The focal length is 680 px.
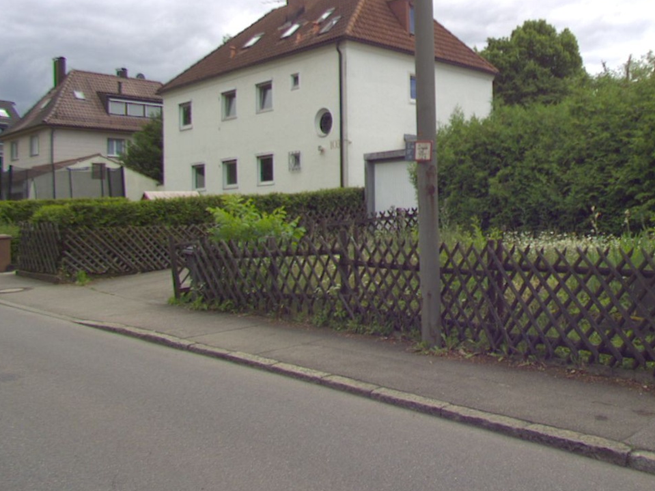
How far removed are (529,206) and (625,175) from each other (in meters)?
1.60

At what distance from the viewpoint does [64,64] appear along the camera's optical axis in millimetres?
49841

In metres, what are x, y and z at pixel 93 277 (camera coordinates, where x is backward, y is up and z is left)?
(-15.73, -0.63, 4.86)

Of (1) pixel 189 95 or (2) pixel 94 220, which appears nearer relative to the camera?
(2) pixel 94 220

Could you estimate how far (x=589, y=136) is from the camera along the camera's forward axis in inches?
400

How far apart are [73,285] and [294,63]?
13.4 metres

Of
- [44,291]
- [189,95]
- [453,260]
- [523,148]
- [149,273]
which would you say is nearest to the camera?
[453,260]

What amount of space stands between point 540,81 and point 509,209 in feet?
127

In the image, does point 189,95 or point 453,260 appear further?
point 189,95

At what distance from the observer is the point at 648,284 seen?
5.21 metres

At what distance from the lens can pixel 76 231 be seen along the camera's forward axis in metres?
15.8

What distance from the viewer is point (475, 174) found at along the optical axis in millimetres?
11467

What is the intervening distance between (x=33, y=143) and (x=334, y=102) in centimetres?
3046

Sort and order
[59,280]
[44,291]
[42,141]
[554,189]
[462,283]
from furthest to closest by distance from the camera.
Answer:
[42,141] > [59,280] > [44,291] > [554,189] > [462,283]

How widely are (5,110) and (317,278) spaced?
8402cm

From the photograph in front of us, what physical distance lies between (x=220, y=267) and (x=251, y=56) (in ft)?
67.1

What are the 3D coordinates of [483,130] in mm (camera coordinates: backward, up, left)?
(-11586, 1943, -2730)

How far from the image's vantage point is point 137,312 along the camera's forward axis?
1114 centimetres

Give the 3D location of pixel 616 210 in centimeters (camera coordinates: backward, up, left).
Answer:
(-951, 48, -425)

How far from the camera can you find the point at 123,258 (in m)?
16.1

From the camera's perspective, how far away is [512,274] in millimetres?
6240

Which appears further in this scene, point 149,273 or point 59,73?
point 59,73

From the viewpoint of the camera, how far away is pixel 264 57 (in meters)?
27.6
